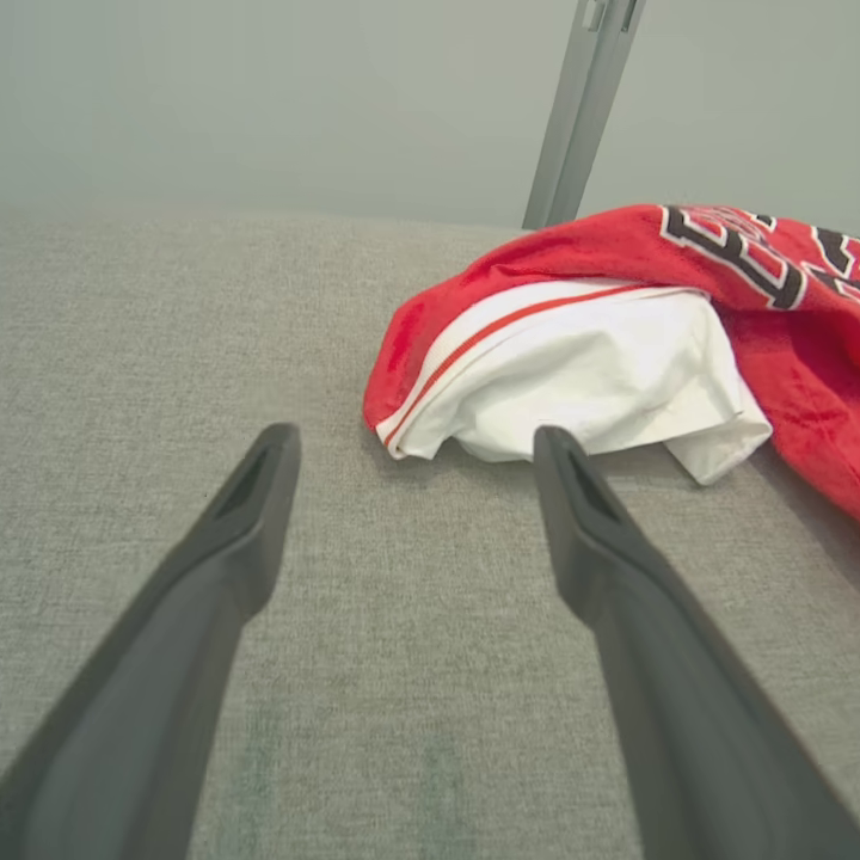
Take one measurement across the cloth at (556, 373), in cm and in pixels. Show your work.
Actual size ≈ 11.8 cm
Edge pixels: (425, 363), (747, 389)
Size in pixels = √((747 - 425)² + (389 - 363)²) = 323 px
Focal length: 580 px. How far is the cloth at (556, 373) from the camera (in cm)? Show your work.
Distance = focal length · actual size / size in pixels = 580 · 11.8 / 323 = 21.2 cm
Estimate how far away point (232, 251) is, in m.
0.33
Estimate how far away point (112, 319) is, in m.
0.27
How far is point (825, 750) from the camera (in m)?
0.16
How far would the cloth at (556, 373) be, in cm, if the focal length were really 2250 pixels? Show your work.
Distance = focal length · actual size / size in pixels = 2250 · 11.8 / 323 = 82.2 cm
